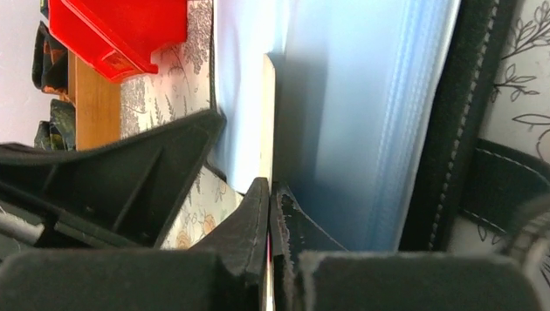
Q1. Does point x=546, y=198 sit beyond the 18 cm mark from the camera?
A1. No

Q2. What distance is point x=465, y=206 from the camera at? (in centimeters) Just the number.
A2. 10.0

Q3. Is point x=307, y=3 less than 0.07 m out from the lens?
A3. No

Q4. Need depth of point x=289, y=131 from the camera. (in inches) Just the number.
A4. 5.8

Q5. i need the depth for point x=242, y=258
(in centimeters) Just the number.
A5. 7.5

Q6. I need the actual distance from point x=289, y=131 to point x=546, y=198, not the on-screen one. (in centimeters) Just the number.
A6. 8.7

